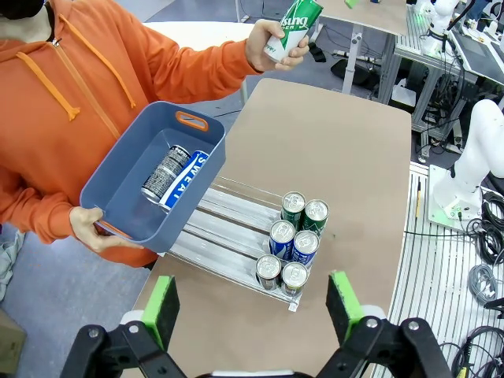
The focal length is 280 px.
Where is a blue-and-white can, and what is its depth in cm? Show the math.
Position in the image: (168, 200)
Endpoints: (163, 208), (203, 152)
Apparent size = sqrt((203 - 163)**2 + (208 - 152)**2) = 69 px
Physical size ~ 13.3 cm
Distance from the camera = focal length * physical size / apparent size = 280 * 13.3 / 69 = 54.0 cm
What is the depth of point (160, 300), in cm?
11.9
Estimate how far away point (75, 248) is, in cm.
169.0
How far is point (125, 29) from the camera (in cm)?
52.9
